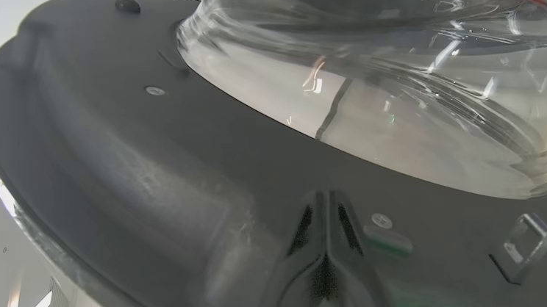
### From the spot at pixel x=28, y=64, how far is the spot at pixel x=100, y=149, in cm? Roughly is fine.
About 6 cm, straight-line.

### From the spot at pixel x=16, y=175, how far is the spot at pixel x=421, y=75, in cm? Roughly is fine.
About 17 cm, straight-line.

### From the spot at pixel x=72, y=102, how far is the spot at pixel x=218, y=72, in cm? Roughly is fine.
About 7 cm, straight-line.

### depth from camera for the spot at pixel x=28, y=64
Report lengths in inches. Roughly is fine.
Estimated at 6 in.

